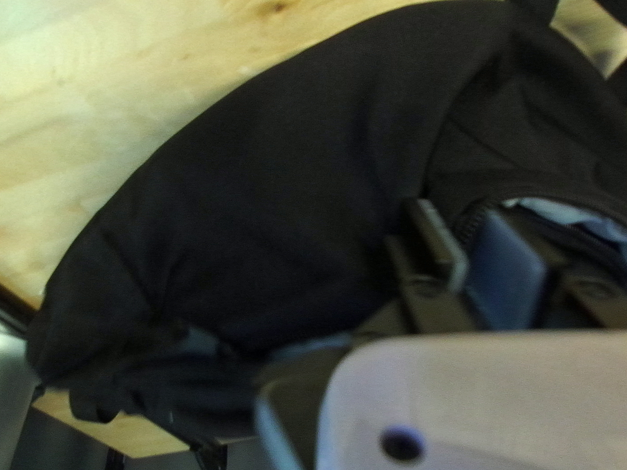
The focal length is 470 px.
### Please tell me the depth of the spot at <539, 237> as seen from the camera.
5.3 inches

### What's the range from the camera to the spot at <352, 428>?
2.7 inches

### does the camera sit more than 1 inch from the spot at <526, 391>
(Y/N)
Y

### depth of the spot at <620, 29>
10.6 inches

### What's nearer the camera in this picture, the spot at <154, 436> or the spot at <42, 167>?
the spot at <42, 167>

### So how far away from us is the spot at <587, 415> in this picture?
2.8 inches

